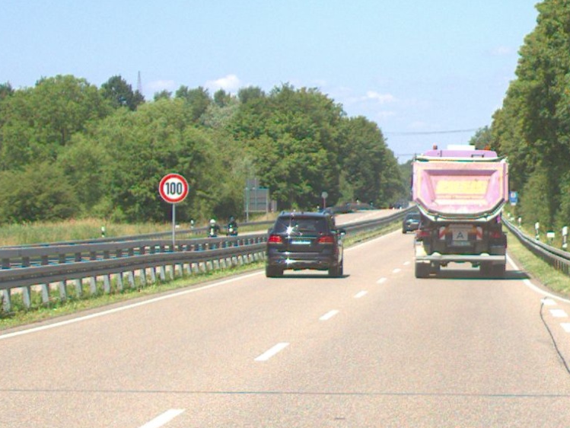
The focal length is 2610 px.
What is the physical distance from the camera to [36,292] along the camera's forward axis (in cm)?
4349

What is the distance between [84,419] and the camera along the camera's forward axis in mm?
20315

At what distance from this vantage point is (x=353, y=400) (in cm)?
2281

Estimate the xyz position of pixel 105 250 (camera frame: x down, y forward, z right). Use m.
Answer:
(0.73, 51.38, -3.52)

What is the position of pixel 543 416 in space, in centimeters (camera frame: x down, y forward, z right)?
(163, 2111, 210)

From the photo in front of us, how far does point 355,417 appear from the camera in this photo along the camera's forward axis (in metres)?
20.7

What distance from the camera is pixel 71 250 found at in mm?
46934

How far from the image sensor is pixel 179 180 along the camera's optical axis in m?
66.7

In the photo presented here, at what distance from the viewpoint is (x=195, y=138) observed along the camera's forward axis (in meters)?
66.8

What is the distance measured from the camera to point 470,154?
77.2m

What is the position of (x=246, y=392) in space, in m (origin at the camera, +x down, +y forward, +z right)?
(1.62, 23.87, -0.35)

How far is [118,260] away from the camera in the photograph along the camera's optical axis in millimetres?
53484
